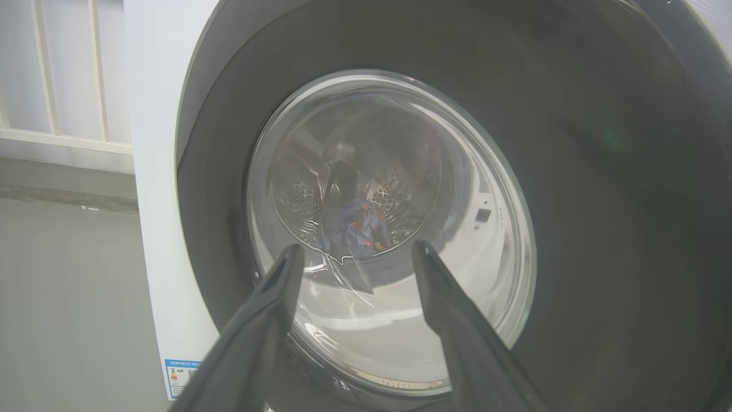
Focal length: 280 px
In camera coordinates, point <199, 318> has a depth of 41.6cm.
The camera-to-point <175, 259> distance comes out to 37.3cm.
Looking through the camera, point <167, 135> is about 31.2cm away.
